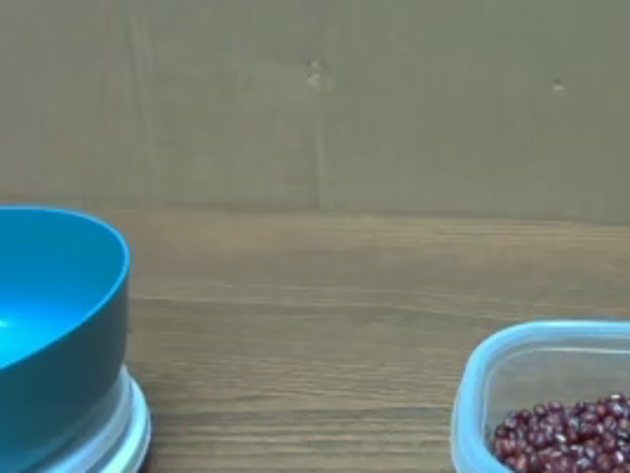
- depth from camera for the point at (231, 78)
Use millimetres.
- Somewhere near 635 millimetres.
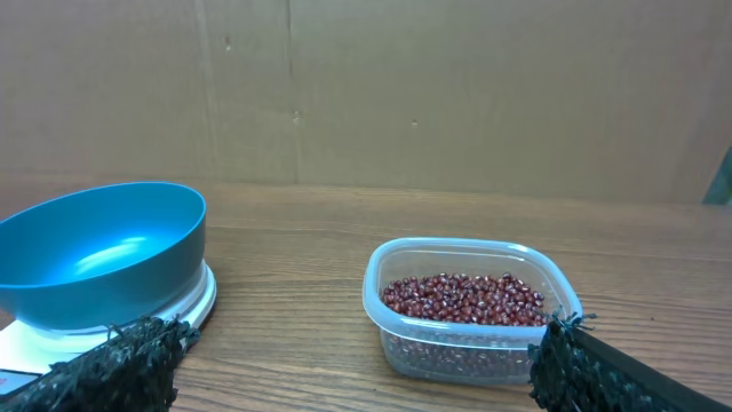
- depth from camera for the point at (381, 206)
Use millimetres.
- Somewhere near 568 millimetres.
